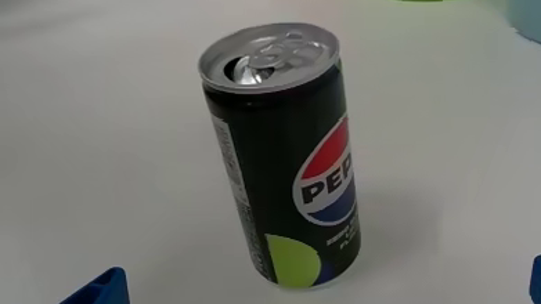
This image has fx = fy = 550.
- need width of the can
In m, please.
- 0.048 meters.
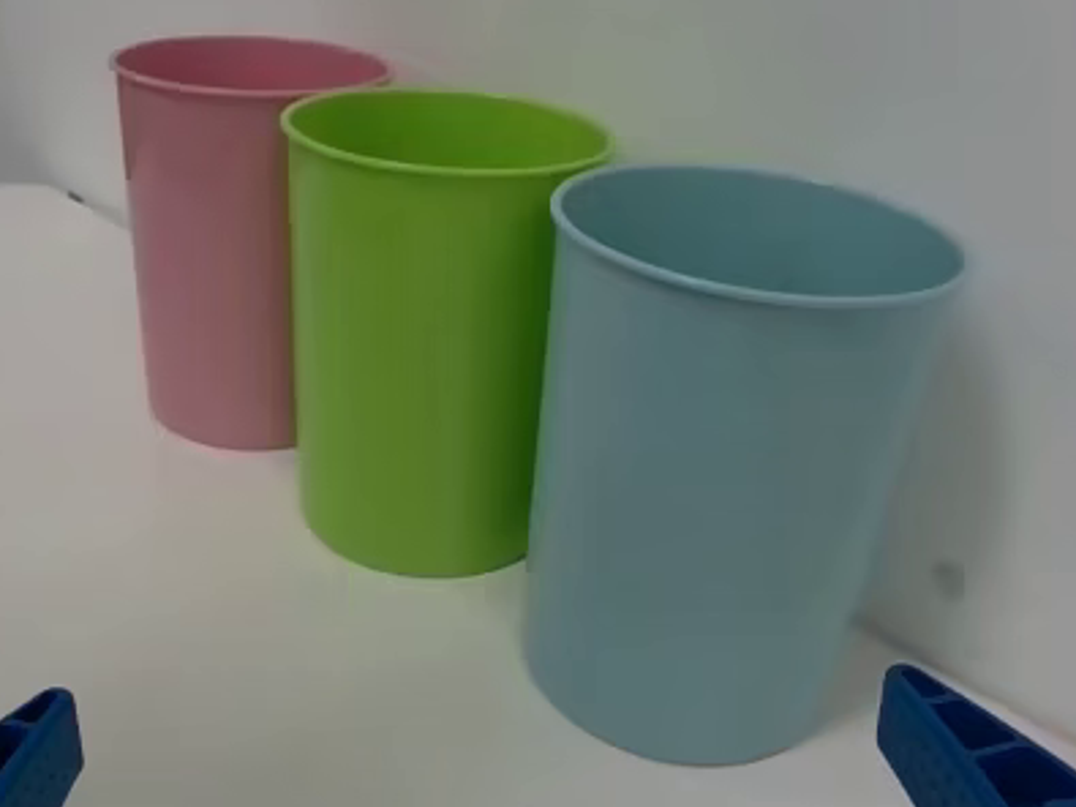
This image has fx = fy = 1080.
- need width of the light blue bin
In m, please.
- 0.145 meters.
